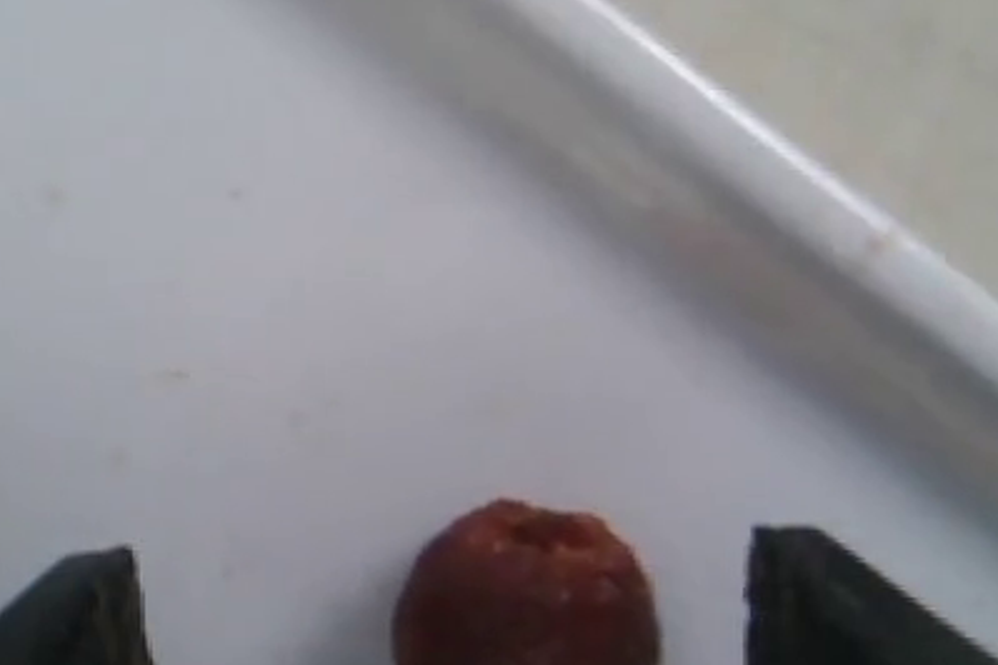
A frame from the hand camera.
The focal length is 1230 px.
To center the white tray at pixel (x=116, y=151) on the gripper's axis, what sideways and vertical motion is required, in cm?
4 cm left, 4 cm up
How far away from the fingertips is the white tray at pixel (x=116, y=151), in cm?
approx. 7 cm
